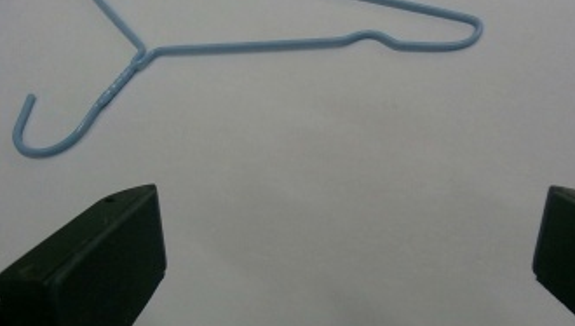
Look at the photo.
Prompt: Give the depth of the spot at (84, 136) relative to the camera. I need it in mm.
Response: 237 mm.

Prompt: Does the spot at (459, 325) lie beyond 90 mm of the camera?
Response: Yes.

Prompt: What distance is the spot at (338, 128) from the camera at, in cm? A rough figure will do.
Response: About 21 cm.

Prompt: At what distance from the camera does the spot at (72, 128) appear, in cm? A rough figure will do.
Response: 24 cm, roughly.

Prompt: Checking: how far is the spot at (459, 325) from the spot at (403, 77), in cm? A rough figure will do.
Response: About 14 cm apart.

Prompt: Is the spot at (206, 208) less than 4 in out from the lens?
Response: No.

